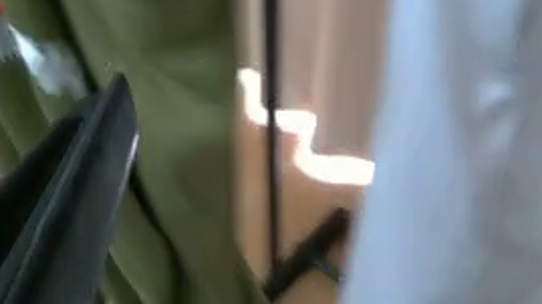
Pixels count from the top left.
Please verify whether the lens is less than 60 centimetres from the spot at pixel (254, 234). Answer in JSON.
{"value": false}

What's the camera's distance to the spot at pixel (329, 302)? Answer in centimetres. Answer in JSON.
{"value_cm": 106.3}

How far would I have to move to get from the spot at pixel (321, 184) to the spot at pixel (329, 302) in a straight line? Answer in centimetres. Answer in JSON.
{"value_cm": 22.5}

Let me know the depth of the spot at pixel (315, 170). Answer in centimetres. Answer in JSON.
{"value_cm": 117.8}

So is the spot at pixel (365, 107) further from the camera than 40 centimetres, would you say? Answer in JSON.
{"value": true}

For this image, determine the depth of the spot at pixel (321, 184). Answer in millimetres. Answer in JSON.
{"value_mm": 1188}

